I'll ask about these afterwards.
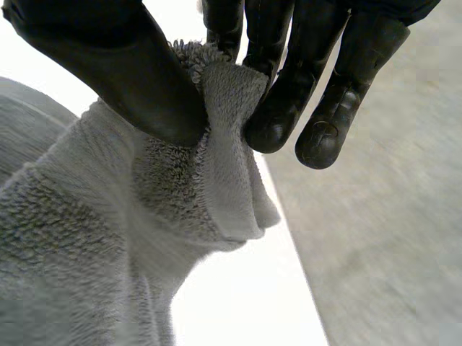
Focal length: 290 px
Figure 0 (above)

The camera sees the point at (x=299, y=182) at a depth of 0.689 m.
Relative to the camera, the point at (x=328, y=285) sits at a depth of 0.586 m.
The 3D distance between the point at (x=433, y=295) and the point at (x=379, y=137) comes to 0.316 m.
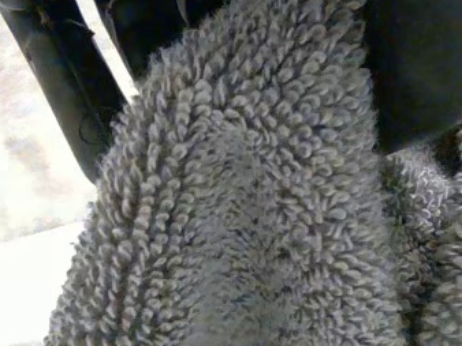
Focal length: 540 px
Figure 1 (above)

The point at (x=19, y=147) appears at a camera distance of 0.659 m.
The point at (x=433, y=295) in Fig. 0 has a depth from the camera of 0.486 m.
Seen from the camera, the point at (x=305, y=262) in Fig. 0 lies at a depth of 0.624 m.
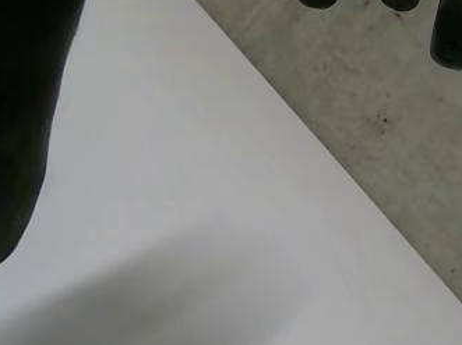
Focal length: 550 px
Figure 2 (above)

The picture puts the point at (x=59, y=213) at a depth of 0.343 m.
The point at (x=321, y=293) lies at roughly 0.467 m from the camera.
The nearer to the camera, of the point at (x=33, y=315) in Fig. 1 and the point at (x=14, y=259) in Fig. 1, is the point at (x=33, y=315) in Fig. 1.
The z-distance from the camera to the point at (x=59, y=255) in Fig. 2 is 0.322 m.
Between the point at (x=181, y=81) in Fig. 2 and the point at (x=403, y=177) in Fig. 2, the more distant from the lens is the point at (x=403, y=177) in Fig. 2.
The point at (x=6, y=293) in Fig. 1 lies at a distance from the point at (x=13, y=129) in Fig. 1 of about 0.213 m.
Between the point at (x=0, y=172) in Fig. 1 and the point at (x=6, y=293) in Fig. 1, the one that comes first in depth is the point at (x=6, y=293) in Fig. 1.
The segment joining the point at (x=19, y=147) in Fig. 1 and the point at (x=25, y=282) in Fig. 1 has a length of 0.187 m.
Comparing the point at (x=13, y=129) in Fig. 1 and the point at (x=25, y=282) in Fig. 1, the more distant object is the point at (x=13, y=129) in Fig. 1.
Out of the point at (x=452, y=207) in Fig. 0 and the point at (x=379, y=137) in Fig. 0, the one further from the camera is the point at (x=379, y=137) in Fig. 0.
